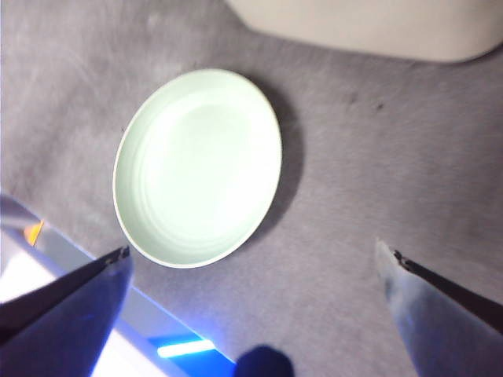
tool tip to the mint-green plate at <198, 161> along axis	23.4 cm
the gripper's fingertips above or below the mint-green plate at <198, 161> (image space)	below
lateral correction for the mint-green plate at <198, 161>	left
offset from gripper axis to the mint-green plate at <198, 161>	left 6.0 cm / down 3.4 cm
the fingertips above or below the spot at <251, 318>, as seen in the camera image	above
